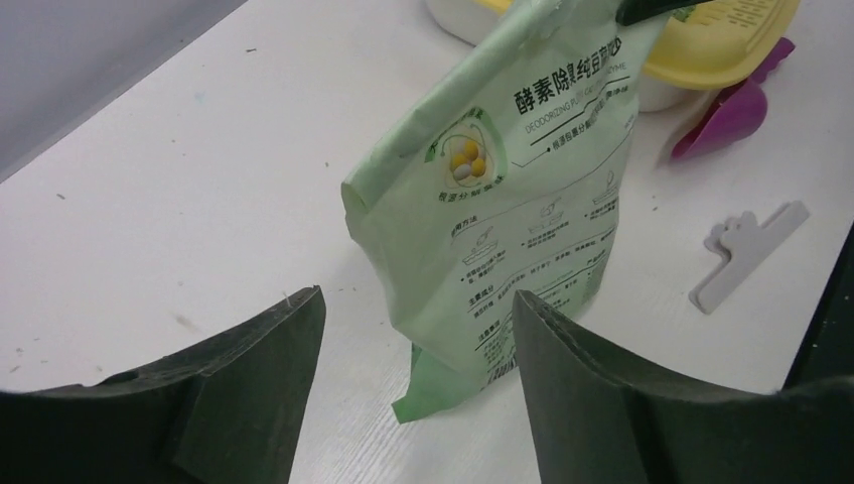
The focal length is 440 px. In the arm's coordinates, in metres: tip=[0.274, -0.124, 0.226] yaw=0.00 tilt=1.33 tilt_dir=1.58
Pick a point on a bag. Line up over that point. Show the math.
Bag: pixel (478, 194)
Where the gripper would land: (433, 359)
Gap right in the picture: about 0.025 m
Gap up in the picture: about 0.068 m
Picture right, in the arm's axes = (cos(yaw), sin(yaw)) = (cos(0.00), sin(0.00)) = (1.000, 0.000)
Picture up, in the arm's axes = (-sin(yaw), cos(yaw)) = (0.000, 1.000)
Move = gap right * picture right + gap up * picture up = 0.025 * (1.000, 0.000) + 0.068 * (0.000, 1.000) = (0.025, 0.068) m
Target = tip + move = (0.274, -0.124) + (0.025, 0.068) = (0.299, -0.056) m
Length of the move = sqrt(0.025^2 + 0.068^2) = 0.072 m
Lined up before moving (within 0.02 m)? 0.072 >= 0.02, so no
